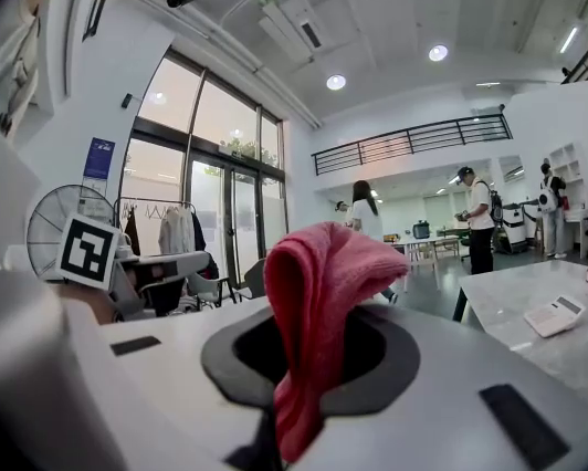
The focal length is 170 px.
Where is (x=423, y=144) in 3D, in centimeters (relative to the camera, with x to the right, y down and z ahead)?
(347.3, -239.1, 325.4)

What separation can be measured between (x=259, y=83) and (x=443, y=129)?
507.3 centimetres

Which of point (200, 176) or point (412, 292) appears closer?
point (412, 292)

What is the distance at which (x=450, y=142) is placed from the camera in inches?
112.72

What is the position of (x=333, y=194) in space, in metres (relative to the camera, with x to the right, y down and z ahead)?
(1.364, -1.446, 5.587)

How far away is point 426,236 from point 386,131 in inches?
140.57

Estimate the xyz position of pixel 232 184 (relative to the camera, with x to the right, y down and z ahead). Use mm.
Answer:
(-1252, -1004, 3199)

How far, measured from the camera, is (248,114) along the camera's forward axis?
3.478 meters

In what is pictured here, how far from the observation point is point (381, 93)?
3515 millimetres

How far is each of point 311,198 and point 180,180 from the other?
3.554 metres

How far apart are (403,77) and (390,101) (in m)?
0.884

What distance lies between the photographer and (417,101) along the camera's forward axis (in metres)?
3.124

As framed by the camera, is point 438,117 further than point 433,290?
Yes

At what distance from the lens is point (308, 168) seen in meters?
5.014

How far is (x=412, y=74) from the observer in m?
2.796

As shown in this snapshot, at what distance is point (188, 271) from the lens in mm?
231

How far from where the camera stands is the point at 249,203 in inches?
139.34

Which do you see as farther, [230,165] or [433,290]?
[230,165]

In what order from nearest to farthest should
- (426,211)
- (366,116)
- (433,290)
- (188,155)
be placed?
(433,290) < (188,155) < (366,116) < (426,211)

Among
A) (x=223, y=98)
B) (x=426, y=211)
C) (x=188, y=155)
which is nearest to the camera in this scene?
(x=188, y=155)

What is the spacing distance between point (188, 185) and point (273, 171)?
2.165m

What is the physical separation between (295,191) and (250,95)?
281.3cm

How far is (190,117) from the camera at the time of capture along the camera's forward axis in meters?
2.379
